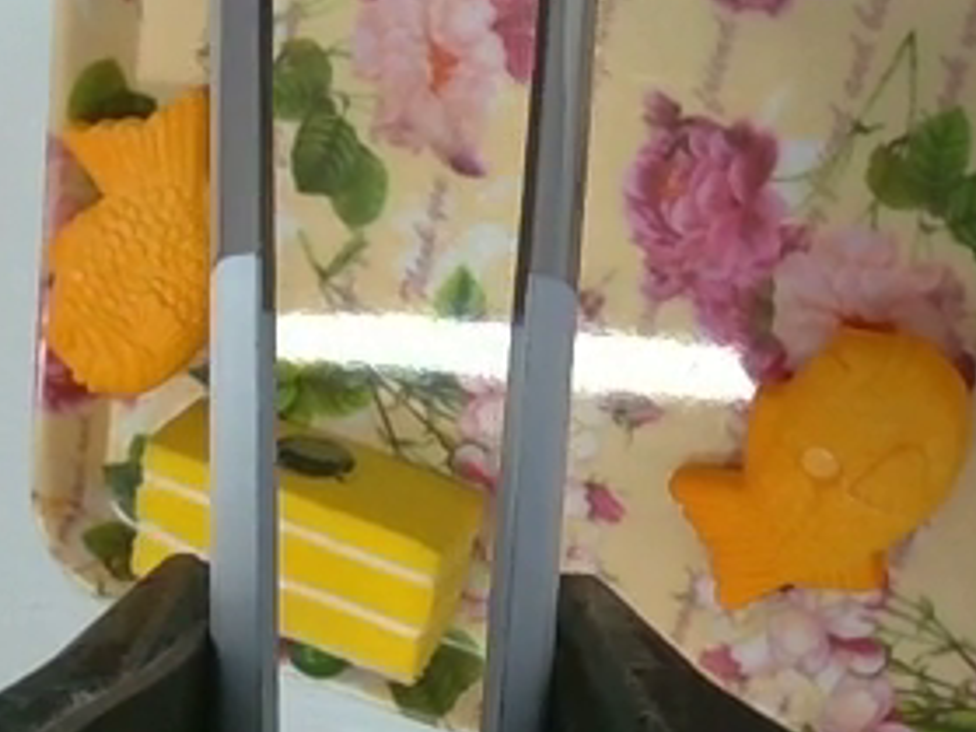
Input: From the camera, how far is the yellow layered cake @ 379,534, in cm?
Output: 26.0 centimetres
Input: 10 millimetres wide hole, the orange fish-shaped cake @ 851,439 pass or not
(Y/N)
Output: N
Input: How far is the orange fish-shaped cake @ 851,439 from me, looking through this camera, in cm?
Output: 23.0 centimetres
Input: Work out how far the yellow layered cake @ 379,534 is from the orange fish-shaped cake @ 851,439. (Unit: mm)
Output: 87 millimetres
